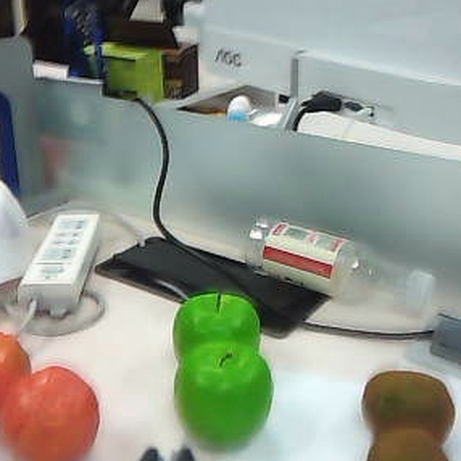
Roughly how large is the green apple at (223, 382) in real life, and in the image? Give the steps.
Physical size: about 7.7 cm
Opposite edges: (223, 342), (223, 445)
Size in the image = 445 - 342 = 103 px
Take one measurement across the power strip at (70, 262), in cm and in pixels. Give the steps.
Physical size: about 6.5 cm
Opposite edges: (37, 251), (89, 269)
Size in the image = sqrt((89 - 37)^2 + (269 - 251)^2) = 55 px
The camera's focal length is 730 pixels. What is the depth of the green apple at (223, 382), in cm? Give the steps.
Depth = focal length * physical size / size in the image = 730 * 7.7 / 103 = 54.6 cm
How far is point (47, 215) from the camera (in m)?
1.008
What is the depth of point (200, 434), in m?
0.567
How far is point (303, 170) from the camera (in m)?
0.829
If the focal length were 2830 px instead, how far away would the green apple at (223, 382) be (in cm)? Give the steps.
Depth = focal length * physical size / size in the image = 2830 * 7.7 / 103 = 211.6 cm
